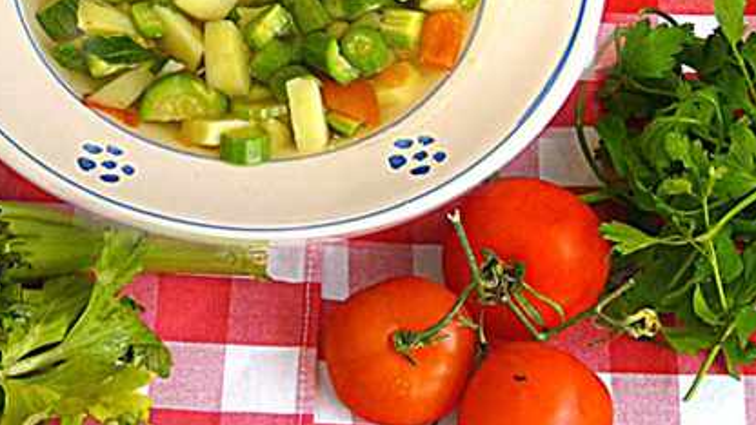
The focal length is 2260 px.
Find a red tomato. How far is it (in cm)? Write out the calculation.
Location: (535, 244)
Endpoints: (457, 207), (602, 287)
Span in pixels = √((602 - 457)² + (287 - 207)²) = 166 px
Physical span ≈ 6.3 cm
Depth = focal length × physical span / span in pixels = 2260 × 6.3 / 166 = 85.8 cm
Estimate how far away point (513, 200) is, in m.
0.859
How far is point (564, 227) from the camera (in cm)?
84.9
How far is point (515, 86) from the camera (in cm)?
83.6
